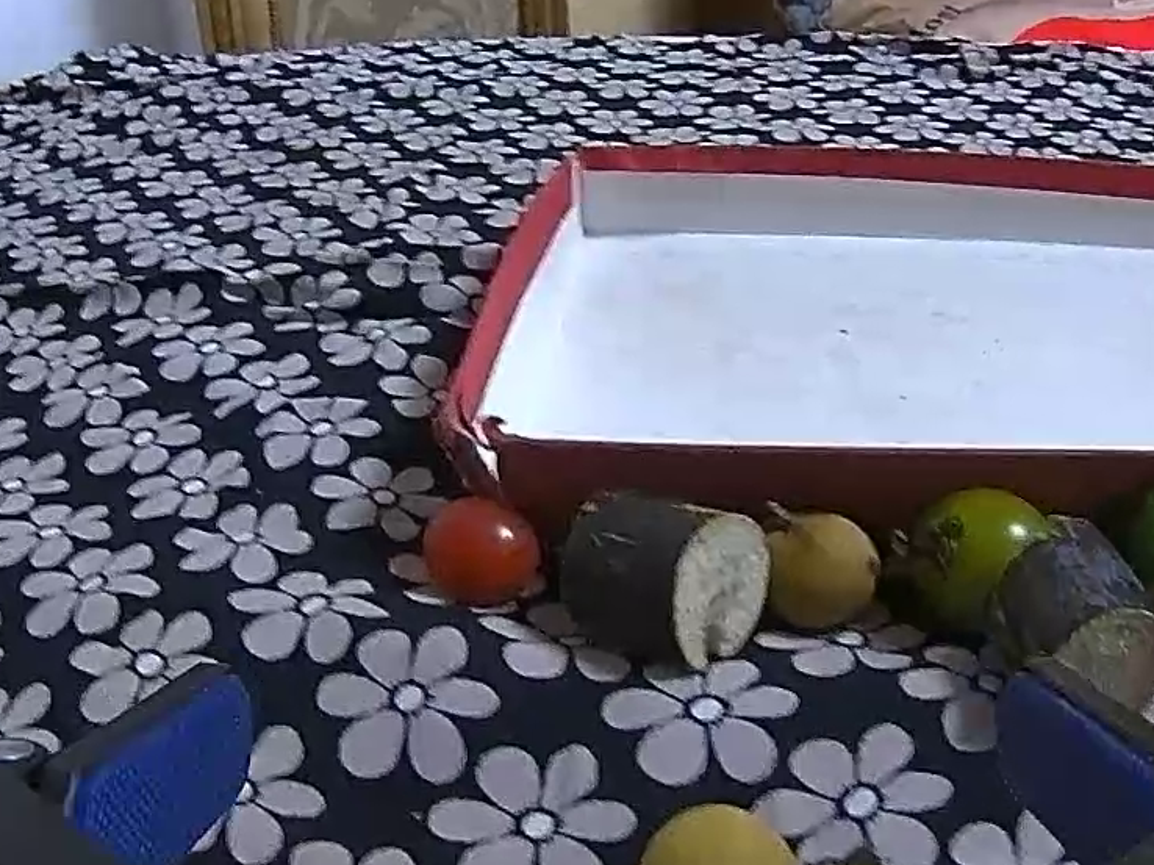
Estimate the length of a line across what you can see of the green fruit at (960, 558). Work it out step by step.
True span ~ 3.2 cm
Opposite edges: (926, 607), (1007, 492)
Apparent span = sqrt((1007 - 926)**2 + (607 - 492)**2) = 141 px
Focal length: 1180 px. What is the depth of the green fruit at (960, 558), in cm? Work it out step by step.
Depth = focal length * true span / apparent span = 1180 * 3.2 / 141 = 26.8 cm
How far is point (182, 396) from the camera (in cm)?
36.5
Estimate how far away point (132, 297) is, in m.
0.425
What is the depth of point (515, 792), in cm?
21.9
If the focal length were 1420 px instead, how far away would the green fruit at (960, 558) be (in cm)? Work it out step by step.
Depth = focal length * true span / apparent span = 1420 * 3.2 / 141 = 32.2 cm
